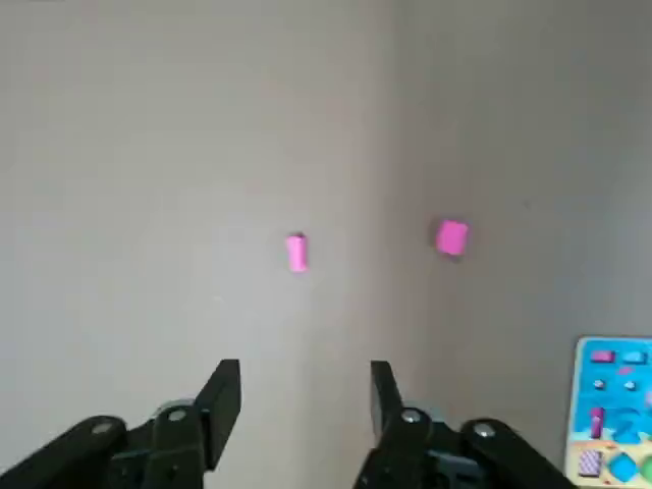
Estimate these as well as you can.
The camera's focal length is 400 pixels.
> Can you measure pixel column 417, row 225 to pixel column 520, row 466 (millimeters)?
about 348 mm
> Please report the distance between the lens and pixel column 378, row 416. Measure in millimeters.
about 117 mm
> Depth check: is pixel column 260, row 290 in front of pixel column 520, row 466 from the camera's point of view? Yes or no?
no
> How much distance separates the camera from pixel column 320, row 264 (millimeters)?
about 436 mm
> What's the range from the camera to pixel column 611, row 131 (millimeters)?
about 393 mm
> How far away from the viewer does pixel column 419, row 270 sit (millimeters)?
about 429 mm
